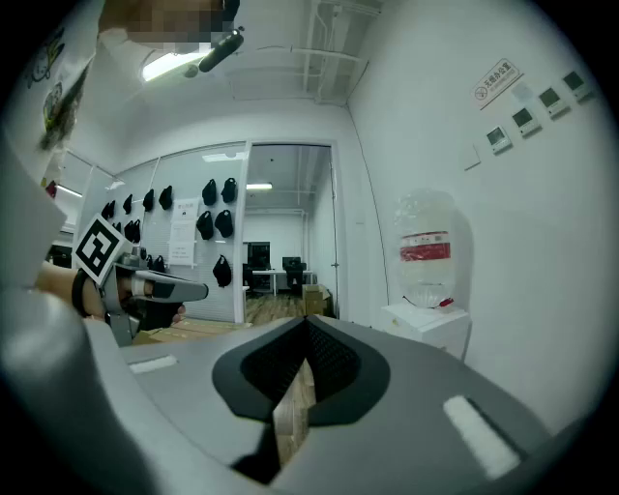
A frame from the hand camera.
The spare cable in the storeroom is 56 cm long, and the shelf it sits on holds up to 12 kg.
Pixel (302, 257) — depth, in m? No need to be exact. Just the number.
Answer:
4.6
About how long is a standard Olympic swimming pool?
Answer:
50 metres
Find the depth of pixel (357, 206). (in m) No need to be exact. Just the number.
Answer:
1.4
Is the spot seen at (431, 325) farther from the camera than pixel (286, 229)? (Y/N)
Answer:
N
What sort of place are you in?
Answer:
An indoor office or workroom
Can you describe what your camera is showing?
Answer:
A white-walled room seen over a grey gripper, with dark items hanging on a glass partition, an open doorway, a large water jug on the right, and a hand-held device with a black-and-white marker on the left.
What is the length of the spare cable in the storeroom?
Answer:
56 cm
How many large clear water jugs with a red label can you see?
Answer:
There is one large clear water jug with a red label.
